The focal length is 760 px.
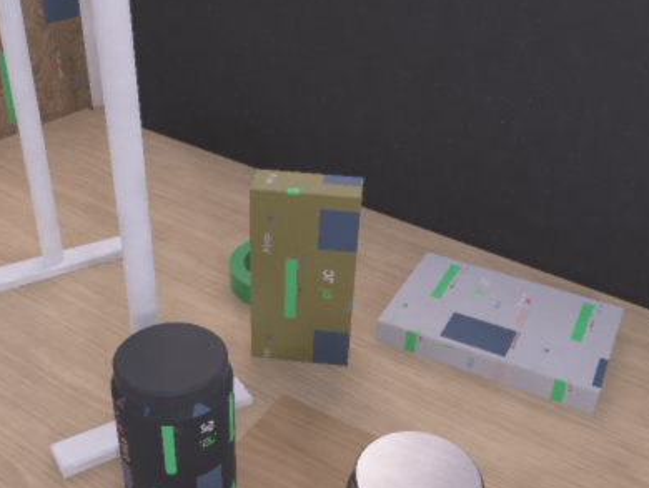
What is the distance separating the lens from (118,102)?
456 mm

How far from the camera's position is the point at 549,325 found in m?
0.715

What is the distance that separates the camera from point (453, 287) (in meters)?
0.763

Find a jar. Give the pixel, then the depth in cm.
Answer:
(175, 427), 46.5 cm

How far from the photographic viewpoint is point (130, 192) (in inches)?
19.19

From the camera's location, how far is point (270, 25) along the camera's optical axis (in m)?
1.023

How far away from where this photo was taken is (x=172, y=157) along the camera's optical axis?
41.06 inches

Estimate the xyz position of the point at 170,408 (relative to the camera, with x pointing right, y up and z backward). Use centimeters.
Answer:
(-9.4, -10.1, -46.0)

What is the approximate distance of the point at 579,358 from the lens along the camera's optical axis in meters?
0.675

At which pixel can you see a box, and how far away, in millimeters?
(303, 265), 635 millimeters

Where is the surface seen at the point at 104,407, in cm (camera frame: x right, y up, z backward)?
(-18.5, -13.7, -62.9)

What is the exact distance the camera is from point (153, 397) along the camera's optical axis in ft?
1.493
